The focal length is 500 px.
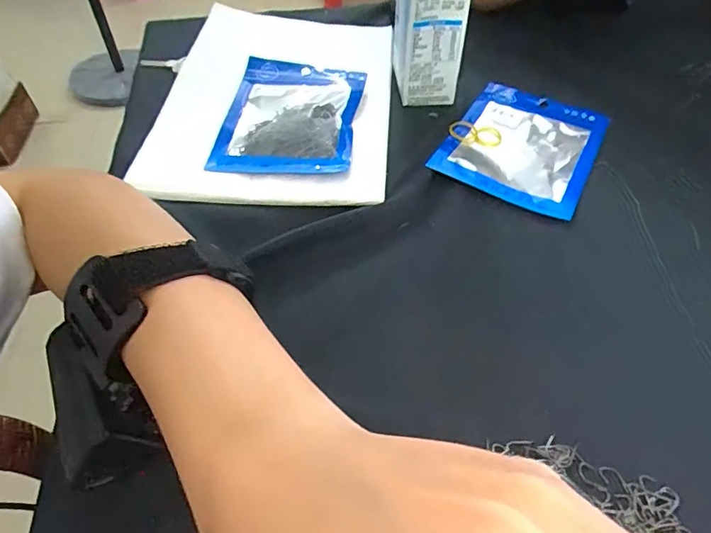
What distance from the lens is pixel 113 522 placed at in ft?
1.368

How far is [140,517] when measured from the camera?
1.385ft

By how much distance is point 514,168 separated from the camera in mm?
349

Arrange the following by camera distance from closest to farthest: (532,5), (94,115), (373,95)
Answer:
(532,5), (373,95), (94,115)

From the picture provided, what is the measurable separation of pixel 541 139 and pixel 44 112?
2062mm

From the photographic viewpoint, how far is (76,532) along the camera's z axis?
1.342 ft

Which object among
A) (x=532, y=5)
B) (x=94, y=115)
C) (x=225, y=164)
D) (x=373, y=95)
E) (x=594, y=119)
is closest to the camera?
(x=225, y=164)

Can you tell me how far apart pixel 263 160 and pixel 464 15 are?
6.80 inches

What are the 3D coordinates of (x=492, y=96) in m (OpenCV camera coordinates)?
(0.109, -0.135, 0.396)

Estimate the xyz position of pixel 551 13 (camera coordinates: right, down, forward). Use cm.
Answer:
(17.3, -22.3, 43.9)

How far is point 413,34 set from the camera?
1.154 feet

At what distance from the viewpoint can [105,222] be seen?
256 mm

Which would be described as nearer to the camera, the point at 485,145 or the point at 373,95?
the point at 485,145

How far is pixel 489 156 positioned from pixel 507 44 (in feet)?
0.477

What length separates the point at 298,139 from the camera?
0.348 m

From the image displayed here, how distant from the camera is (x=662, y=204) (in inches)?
13.22

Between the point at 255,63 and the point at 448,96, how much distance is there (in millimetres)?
159

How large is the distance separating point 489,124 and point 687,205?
0.476 ft

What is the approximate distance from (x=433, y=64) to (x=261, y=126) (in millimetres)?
135

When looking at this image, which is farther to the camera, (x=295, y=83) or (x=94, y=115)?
(x=94, y=115)

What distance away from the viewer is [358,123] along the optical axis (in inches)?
15.08

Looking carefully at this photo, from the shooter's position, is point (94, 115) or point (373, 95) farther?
point (94, 115)

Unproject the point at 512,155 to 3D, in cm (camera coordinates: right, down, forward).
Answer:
(11.1, -7.8, 35.3)
